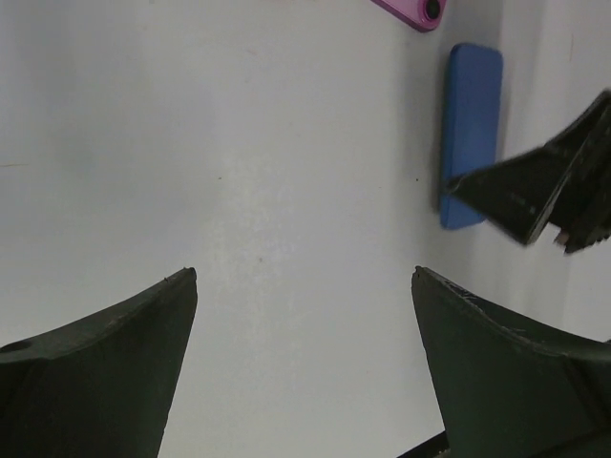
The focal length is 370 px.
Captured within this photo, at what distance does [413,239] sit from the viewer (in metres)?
0.31

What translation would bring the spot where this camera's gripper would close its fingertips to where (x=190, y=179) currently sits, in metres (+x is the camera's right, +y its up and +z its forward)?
(-0.067, 0.046, 0.069)

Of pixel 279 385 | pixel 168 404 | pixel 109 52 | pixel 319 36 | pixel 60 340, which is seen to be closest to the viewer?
pixel 60 340

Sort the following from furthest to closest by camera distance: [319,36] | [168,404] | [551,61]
[551,61]
[319,36]
[168,404]

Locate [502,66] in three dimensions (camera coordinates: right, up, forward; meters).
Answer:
(0.161, 0.132, 0.303)

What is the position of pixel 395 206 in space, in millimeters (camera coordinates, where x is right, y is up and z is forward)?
(71, 17, 296)

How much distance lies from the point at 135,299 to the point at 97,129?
0.412 ft

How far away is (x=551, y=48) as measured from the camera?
1.136 feet

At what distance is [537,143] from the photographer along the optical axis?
0.37 m

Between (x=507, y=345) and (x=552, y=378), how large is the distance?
14 mm

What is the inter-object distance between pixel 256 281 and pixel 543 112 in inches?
12.79

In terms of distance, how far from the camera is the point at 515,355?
2.92 inches

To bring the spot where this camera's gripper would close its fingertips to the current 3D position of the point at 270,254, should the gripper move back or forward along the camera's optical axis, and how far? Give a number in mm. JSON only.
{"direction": "forward", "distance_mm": 103}

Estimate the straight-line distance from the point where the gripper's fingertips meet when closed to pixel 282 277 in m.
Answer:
0.11

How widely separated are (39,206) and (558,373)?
22.0 centimetres

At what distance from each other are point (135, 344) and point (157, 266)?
133 mm

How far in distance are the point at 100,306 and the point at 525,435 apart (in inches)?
8.32

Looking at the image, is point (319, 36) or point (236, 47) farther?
point (319, 36)

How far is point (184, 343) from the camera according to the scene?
5.23 inches

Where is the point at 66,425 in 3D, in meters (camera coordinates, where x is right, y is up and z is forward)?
(-0.045, -0.038, 0.069)

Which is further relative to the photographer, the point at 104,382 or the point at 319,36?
the point at 319,36

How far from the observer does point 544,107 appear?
1.179 feet

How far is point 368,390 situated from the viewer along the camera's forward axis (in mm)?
324

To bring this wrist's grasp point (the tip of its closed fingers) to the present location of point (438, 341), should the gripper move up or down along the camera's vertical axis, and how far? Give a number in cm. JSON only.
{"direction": "down", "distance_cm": 1.9}

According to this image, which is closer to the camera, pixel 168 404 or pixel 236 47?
pixel 168 404

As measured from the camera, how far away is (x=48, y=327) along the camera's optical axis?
0.20m

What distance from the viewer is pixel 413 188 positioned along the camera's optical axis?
0.987 feet
